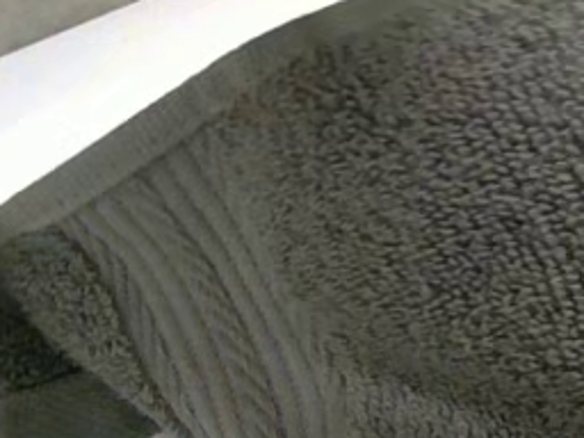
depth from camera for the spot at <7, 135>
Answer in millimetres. It's 478 millimetres away.
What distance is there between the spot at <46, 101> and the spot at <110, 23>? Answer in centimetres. The distance is about 14.9 centimetres.
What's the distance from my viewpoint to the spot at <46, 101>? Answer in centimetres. 51.7 centimetres, roughly.
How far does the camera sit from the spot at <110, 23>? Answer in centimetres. It's 64.7 centimetres away.
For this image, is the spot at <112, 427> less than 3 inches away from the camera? Nope
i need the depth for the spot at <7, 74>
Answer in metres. 0.593 metres or so.
